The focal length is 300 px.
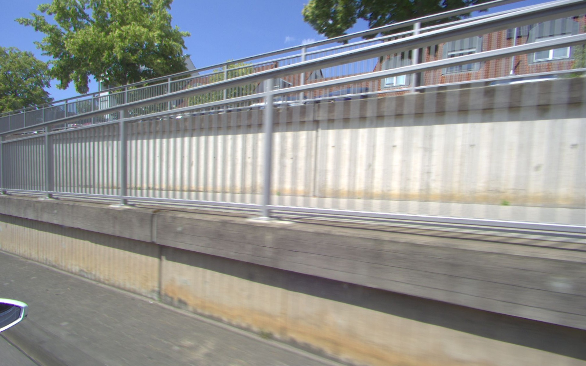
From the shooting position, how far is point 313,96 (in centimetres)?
247

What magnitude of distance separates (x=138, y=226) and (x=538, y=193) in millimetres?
5594

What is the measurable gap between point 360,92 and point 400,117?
361 cm

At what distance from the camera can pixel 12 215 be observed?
6172mm

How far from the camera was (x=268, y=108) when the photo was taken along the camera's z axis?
263 cm

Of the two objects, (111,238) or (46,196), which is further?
(46,196)

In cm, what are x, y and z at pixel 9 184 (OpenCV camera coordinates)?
(-611, -9, 644)

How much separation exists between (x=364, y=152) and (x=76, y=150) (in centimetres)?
496

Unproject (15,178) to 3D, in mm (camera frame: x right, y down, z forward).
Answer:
(-5774, -198, 6233)

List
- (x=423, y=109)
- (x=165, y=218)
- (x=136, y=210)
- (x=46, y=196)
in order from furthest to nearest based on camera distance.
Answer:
(x=46, y=196) → (x=423, y=109) → (x=136, y=210) → (x=165, y=218)

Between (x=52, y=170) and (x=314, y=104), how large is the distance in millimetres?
5245

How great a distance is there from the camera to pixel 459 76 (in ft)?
6.15

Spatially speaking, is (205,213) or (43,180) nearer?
(205,213)

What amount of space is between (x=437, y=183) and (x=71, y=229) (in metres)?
6.06

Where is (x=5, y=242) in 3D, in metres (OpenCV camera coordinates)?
(-6.12, 1.11, 6.38)

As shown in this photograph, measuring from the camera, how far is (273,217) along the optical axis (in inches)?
110

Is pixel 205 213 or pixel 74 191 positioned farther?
pixel 74 191

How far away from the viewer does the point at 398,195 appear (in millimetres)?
5565

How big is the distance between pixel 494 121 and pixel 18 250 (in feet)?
29.6

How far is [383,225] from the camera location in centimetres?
252

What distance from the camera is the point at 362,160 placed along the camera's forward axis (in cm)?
590

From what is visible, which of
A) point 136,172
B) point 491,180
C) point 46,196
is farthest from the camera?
point 46,196

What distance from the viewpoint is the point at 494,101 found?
4.65 meters
